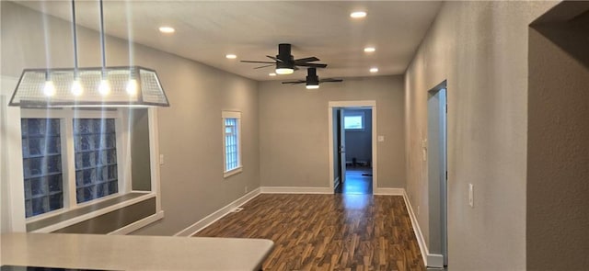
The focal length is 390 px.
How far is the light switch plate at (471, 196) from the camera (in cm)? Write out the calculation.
Opposite edges: (471, 183), (471, 206)
Real size: about 12.7 cm
Size in pixels = 206 - 183 = 23 px
Depth = focal length * real size / size in pixels = 390 * 12.7 / 23 = 215.3 cm
